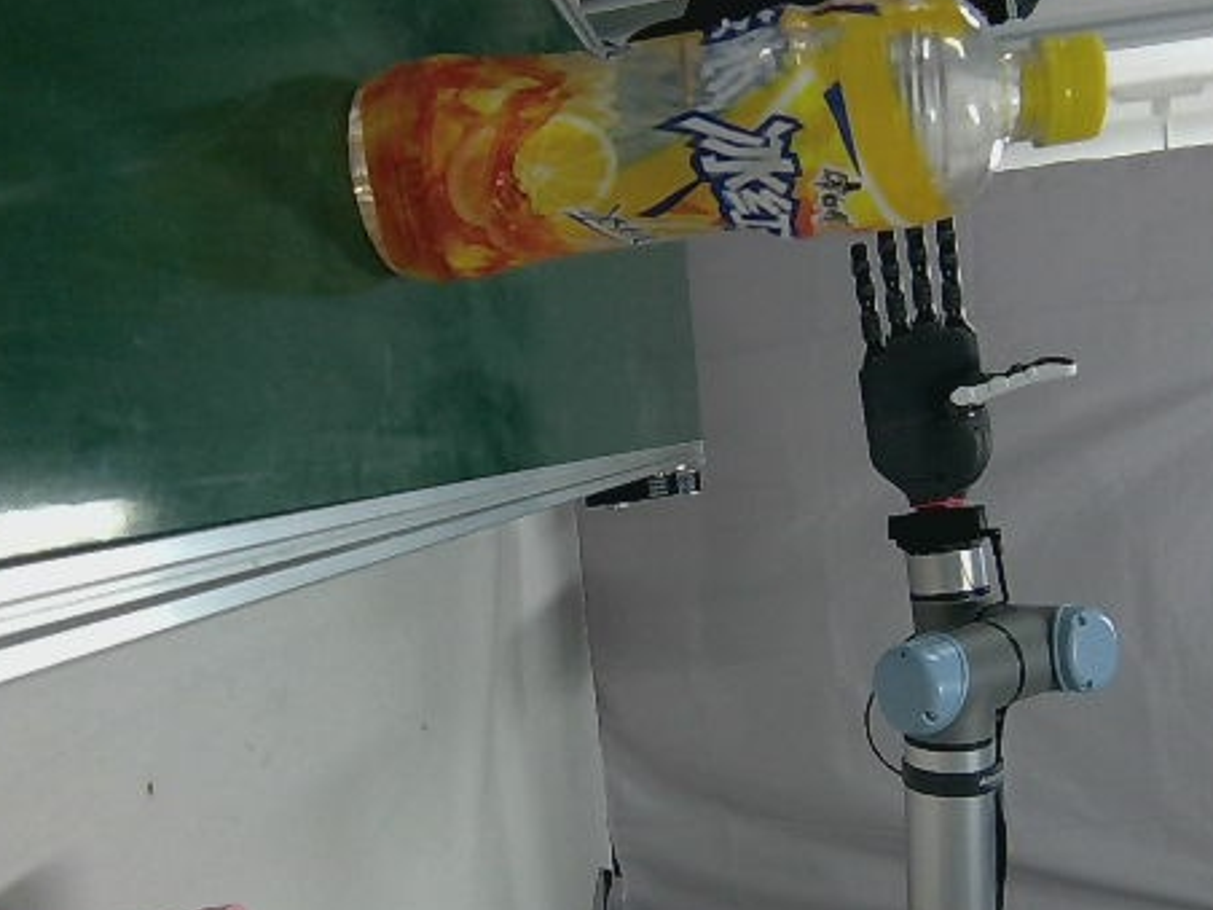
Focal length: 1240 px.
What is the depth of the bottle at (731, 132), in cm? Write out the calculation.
True size ~ 5.6 cm
Edges: (716, 27), (745, 228)
Size in the image = sqrt((745 - 716)**2 + (228 - 27)**2) = 203 px
Distance from the camera = focal length * true size / size in the image = 1240 * 5.6 / 203 = 34.2 cm
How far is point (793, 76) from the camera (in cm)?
33.3
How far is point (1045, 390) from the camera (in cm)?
140.8
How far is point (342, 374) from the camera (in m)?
0.34
